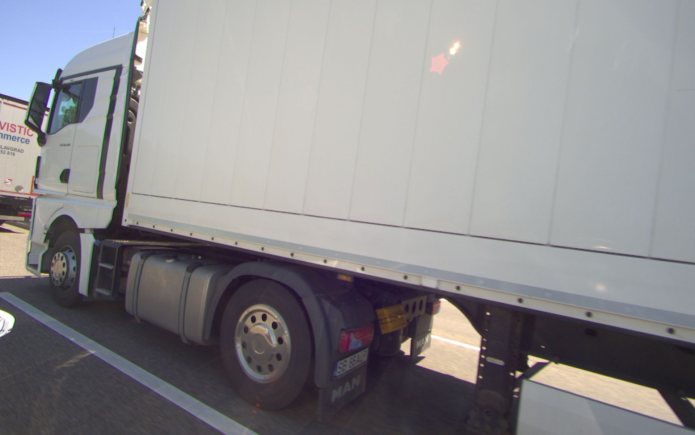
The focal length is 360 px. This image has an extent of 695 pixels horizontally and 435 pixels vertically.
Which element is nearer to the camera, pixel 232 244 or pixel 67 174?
pixel 232 244

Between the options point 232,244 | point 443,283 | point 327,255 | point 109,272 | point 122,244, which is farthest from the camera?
point 109,272

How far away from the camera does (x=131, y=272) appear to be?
12.4ft

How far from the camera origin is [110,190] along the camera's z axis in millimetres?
4136

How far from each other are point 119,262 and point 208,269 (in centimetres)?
131

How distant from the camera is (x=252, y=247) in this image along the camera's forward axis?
9.33ft

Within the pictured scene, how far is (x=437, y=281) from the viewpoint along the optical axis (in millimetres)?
2023

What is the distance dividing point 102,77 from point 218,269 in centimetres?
315

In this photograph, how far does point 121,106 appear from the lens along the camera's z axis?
4174 millimetres

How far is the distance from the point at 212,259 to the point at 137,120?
1694mm

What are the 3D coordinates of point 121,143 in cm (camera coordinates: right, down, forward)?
(-261, -93, 409)

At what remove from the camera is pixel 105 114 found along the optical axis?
4.71 meters

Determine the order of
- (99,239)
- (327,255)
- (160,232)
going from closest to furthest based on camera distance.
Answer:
(327,255), (160,232), (99,239)

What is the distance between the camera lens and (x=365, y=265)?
225cm

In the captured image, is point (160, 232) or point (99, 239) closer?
point (160, 232)

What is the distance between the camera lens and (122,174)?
13.2 ft

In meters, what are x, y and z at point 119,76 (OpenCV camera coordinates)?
(-2.80, -1.77, 4.36)

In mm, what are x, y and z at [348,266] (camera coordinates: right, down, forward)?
(-1, 247, 2343)

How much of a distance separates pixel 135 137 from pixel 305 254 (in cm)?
272

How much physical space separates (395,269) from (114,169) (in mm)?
3690

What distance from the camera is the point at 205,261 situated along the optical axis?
370cm

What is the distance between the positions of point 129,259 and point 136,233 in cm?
28

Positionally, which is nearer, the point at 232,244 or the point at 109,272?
the point at 232,244
